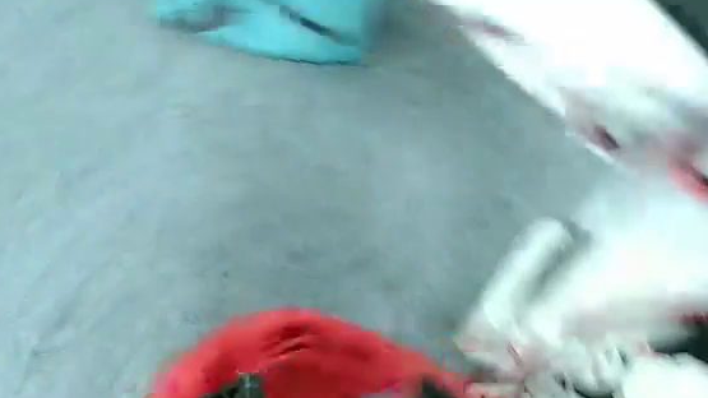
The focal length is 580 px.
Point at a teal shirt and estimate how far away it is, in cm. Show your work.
Pixel: (274, 17)
Endpoints: (163, 24), (371, 24)
Size in the image = 371 - 163 = 208 px
True size ≈ 14.3 cm
Depth = focal length × true size / size in the image = 580 × 14.3 / 208 = 39.9 cm
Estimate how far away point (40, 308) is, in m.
0.34
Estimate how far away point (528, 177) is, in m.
0.35
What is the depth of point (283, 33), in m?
0.38
